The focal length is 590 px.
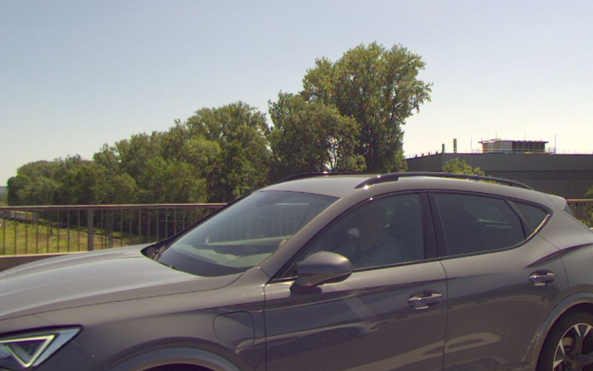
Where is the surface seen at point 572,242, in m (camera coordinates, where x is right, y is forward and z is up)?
(1.84, 3.91, -0.36)

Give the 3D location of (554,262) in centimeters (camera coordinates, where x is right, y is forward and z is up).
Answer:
(162, 369, -46)

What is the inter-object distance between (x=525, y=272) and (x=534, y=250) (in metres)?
0.23

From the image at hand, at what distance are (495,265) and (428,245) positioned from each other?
1.56 feet

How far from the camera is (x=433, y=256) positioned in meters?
3.67

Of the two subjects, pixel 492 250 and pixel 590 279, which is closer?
pixel 492 250

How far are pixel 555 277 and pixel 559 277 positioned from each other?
1.1 inches

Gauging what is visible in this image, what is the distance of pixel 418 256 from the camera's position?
11.8 ft

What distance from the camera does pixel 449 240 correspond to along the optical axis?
3728mm

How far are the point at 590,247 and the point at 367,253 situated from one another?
5.95ft

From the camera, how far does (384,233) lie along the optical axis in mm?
3238

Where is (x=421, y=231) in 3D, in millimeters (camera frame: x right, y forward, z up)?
(812, 3815, -282)

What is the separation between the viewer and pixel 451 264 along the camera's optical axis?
3.34m

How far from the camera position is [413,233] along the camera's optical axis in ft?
12.5

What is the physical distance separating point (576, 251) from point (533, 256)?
0.41m

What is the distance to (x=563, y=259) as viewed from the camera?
12.4ft

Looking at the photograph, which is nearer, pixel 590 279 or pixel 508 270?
pixel 508 270

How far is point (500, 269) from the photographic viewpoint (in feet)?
11.4

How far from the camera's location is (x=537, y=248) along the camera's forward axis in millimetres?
3691

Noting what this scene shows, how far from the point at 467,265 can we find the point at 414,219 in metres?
0.45
